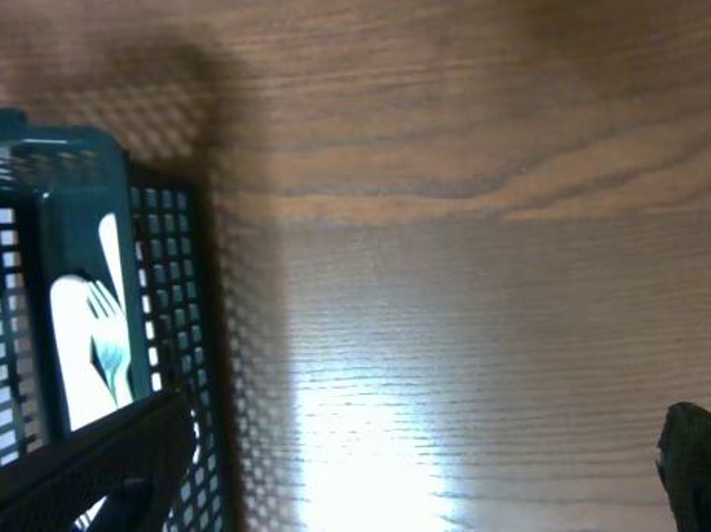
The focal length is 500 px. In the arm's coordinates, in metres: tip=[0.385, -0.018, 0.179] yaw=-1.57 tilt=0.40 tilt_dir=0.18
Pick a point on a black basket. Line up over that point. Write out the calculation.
Black basket: at (31, 179)
Going straight down, the gripper lands at: (449, 301)
Offset right in the image ~ -0.226 m
Offset up in the image ~ 0.066 m
Image right, in the arm's axes = (cos(yaw), sin(yaw)) = (cos(-1.57), sin(-1.57)) = (0.001, -1.000)
Image up, in the arm's axes = (-sin(yaw), cos(yaw)) = (1.000, 0.001)
Move = offset right * image right + offset up * image up = -0.226 * (0.001, -1.000) + 0.066 * (1.000, 0.001) = (0.066, 0.226) m
Target = tip + move = (0.385, -0.018) + (0.066, 0.226) = (0.451, 0.208) m
Length of the move = sqrt(0.066**2 + 0.226**2) = 0.235 m
Lined up already (within 0.02 m)? 0.235 >= 0.02, so no
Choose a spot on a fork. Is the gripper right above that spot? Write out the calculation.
Fork: at (110, 330)
Going straight down, the gripper lands at: (449, 301)
Offset right in the image ~ -0.199 m
Offset up in the image ~ -0.020 m
Image right, in the arm's axes = (cos(yaw), sin(yaw)) = (cos(-1.57), sin(-1.57)) = (0.001, -1.000)
Image up, in the arm's axes = (-sin(yaw), cos(yaw)) = (1.000, 0.001)
Move = offset right * image right + offset up * image up = -0.199 * (0.001, -1.000) + (-0.020) * (1.000, 0.001) = (-0.020, 0.199) m
Target = tip + move = (0.385, -0.018) + (-0.020, 0.199) = (0.365, 0.181) m
Length of the move = sqrt((-0.020)**2 + 0.199**2) = 0.200 m
Lined up (within 0.02 m)? 0.200 >= 0.02, so no
